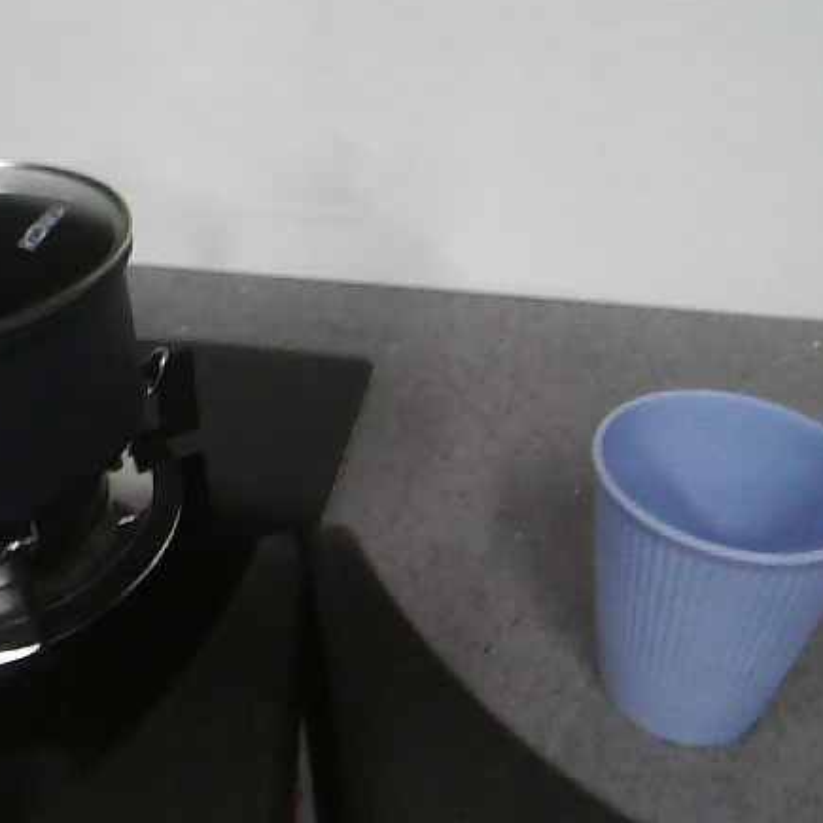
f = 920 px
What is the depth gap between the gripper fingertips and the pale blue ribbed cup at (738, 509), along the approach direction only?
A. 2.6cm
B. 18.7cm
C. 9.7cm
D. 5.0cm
B
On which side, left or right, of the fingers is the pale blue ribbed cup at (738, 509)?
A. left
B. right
B
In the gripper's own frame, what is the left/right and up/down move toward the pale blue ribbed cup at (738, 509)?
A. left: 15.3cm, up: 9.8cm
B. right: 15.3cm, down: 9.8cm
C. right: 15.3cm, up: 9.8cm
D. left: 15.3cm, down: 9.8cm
B
